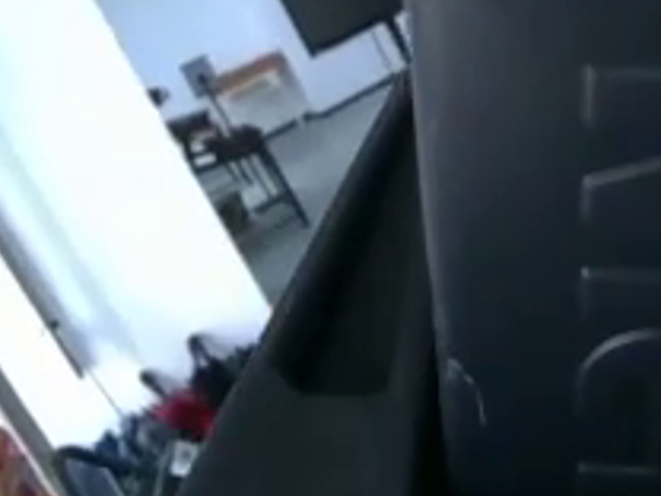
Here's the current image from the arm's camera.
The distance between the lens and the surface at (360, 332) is 3.4 in.
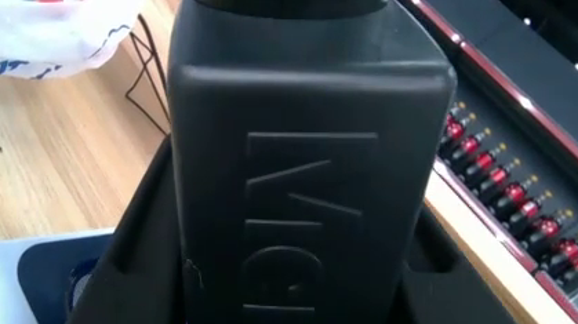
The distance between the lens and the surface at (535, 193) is 73.2 in.
